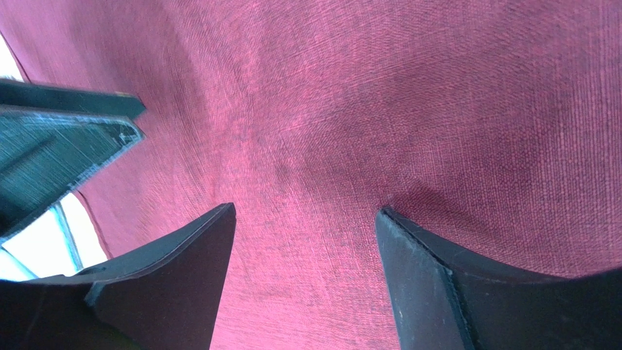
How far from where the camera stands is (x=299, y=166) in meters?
0.17

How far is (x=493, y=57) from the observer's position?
0.354 ft

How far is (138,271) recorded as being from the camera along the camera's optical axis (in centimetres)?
7.1

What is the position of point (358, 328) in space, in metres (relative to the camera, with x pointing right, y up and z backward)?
(0.031, -0.092, -0.186)

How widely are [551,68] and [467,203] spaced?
5.6 centimetres

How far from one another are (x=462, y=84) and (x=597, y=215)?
66mm

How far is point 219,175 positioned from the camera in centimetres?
20.1

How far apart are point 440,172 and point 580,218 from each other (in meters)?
0.05

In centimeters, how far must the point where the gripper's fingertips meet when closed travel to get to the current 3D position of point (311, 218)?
2.7

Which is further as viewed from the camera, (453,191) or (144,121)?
(144,121)

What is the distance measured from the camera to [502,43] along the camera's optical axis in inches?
4.14

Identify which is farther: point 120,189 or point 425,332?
point 120,189

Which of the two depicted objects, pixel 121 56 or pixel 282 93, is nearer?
pixel 282 93

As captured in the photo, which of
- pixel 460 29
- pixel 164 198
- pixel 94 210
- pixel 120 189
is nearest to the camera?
pixel 460 29

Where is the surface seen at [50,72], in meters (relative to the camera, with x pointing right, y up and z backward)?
(-0.218, 0.086, -0.263)

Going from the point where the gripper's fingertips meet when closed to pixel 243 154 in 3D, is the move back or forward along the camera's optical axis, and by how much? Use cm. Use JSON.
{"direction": "forward", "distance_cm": 3.5}

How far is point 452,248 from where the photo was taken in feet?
0.30

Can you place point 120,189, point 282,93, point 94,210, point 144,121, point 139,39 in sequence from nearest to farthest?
1. point 282,93
2. point 139,39
3. point 144,121
4. point 120,189
5. point 94,210

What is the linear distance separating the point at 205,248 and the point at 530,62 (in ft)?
0.41

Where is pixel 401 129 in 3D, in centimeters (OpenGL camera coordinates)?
(4.0, 1.9, -13.3)

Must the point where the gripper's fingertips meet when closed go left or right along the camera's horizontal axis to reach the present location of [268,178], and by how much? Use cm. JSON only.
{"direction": "left", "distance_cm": 2.1}

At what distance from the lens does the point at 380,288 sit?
0.552 feet

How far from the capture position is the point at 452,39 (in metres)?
0.11

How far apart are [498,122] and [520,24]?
33 mm

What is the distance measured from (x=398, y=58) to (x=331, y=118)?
0.04 meters

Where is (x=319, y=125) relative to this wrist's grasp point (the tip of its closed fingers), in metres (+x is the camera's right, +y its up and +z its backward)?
(0.007, 0.041, -0.003)

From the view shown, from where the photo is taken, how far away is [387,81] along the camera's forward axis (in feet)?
0.42
